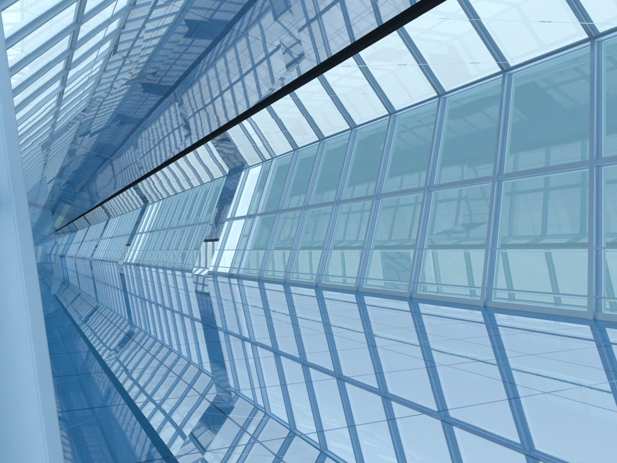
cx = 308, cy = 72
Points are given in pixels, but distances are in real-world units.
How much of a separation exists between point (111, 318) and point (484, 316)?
17.1 feet

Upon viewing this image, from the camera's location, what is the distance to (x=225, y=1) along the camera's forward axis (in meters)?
6.59

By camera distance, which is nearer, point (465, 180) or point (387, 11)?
point (387, 11)

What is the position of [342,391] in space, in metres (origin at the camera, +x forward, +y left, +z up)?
(3.33, -0.22, -2.08)

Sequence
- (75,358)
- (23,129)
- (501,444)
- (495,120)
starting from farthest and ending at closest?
(495,120) → (23,129) → (75,358) → (501,444)

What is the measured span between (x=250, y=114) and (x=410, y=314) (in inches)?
198

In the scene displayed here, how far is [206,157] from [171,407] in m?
13.9

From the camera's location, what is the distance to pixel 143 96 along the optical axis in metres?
10.7

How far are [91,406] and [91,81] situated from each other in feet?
27.1

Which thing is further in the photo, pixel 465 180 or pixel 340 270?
pixel 340 270

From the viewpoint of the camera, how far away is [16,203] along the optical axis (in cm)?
87

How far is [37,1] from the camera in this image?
7.54m

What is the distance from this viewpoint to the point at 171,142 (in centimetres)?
1386

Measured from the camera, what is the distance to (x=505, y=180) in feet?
31.6

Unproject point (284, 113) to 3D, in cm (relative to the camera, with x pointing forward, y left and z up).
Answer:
(1106, 53, -88)

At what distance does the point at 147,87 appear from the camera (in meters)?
10.1

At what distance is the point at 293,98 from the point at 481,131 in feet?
144

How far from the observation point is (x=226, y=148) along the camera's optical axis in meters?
15.2

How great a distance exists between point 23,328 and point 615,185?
59860 millimetres

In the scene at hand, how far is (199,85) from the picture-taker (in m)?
9.53

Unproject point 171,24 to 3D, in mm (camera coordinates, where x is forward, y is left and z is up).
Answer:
(7454, 2003, 701)

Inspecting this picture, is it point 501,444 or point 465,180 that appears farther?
point 465,180

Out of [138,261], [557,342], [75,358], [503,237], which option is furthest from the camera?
[503,237]
